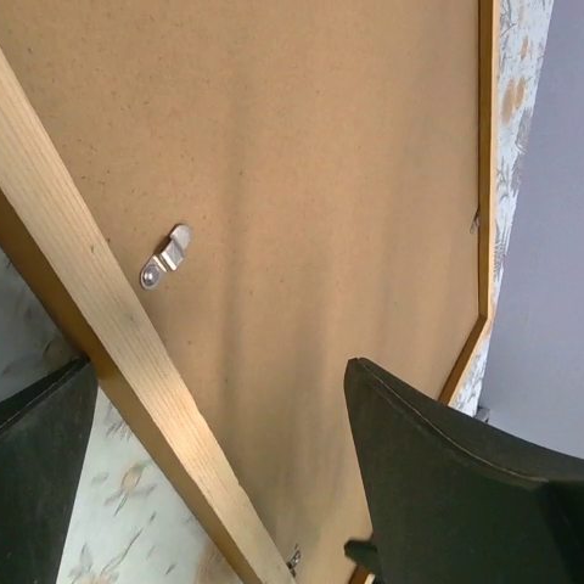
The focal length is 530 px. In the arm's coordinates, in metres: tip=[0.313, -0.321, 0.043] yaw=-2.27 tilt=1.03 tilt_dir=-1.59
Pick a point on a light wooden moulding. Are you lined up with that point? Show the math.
Light wooden moulding: at (40, 219)
Spot straight below the gripper: (177, 348)
Gap right in the picture ≈ -0.042 m
Gap up in the picture ≈ 0.043 m
Picture right, in the arm's axes = (cos(yaw), sin(yaw)) = (cos(-2.27), sin(-2.27)) = (-0.644, -0.765)
Picture up, in the arm's axes = (-sin(yaw), cos(yaw)) = (0.765, -0.644)
Move = gap right * picture right + gap up * picture up = -0.042 * (-0.644, -0.765) + 0.043 * (0.765, -0.644) = (0.060, 0.004) m
Goal = tip + move = (0.313, -0.321) + (0.060, 0.004) = (0.373, -0.317) m
Distance to move = sqrt(0.060^2 + 0.004^2) = 0.060 m
Lined up (within 0.02 m)? 0.060 >= 0.02, so no
